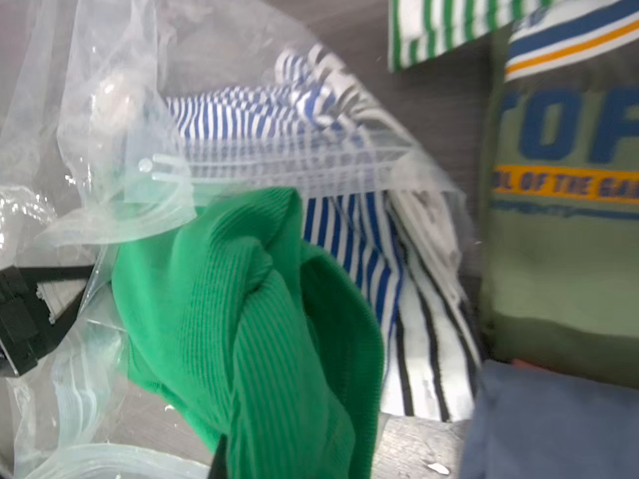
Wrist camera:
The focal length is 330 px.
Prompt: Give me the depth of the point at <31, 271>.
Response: 220 millimetres

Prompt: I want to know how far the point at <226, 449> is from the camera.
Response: 66 millimetres

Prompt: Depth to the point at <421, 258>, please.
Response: 177 millimetres

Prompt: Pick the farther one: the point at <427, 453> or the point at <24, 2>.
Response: The point at <24, 2>

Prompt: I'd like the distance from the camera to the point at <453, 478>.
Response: 202 millimetres

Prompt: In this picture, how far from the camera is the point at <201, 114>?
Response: 228 millimetres

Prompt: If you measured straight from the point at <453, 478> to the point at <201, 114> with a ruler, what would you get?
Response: 265 millimetres

